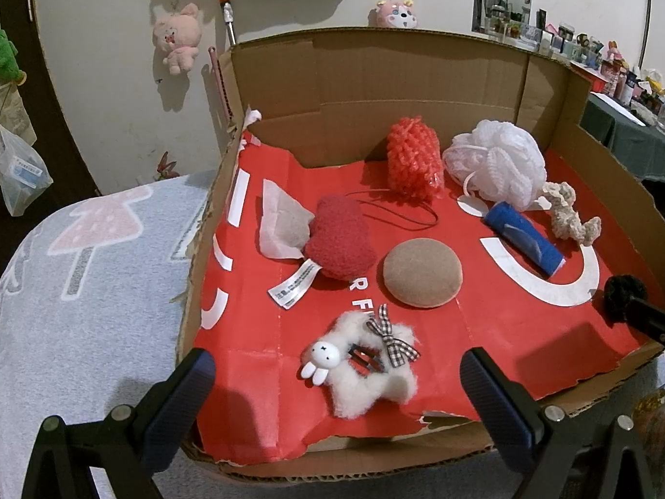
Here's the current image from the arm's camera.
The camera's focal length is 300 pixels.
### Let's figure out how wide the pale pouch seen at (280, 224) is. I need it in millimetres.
Something like 33 millimetres.

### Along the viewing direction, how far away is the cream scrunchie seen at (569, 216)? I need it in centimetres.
Depth: 20.3 centimetres.

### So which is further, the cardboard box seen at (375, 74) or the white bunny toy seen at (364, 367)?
The cardboard box is the farther one.

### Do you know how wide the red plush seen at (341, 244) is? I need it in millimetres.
Around 44 millimetres, I'd say.

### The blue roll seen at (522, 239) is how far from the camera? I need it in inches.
Maybe 8.0 inches.

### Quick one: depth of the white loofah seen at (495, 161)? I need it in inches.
About 8.4 inches.

